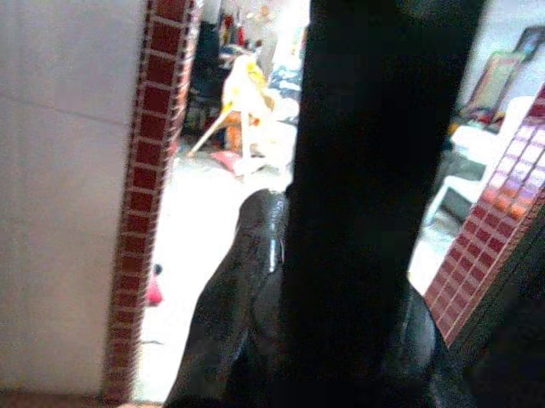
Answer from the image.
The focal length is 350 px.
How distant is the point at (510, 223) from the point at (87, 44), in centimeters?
102.0
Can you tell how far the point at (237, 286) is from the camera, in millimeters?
65
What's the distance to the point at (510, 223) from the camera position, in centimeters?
90.3
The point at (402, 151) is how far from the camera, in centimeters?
5.5
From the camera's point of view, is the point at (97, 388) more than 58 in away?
no
